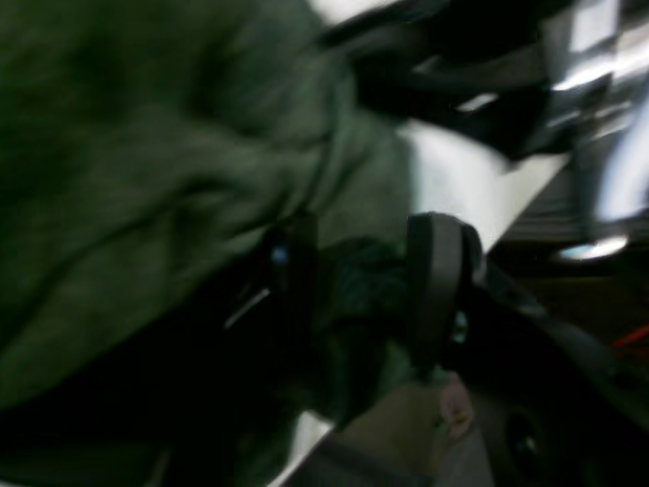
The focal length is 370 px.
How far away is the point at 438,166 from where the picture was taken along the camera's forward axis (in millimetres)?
201

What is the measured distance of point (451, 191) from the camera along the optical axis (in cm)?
21.2

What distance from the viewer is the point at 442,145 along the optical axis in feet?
0.662

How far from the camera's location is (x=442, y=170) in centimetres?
20.3
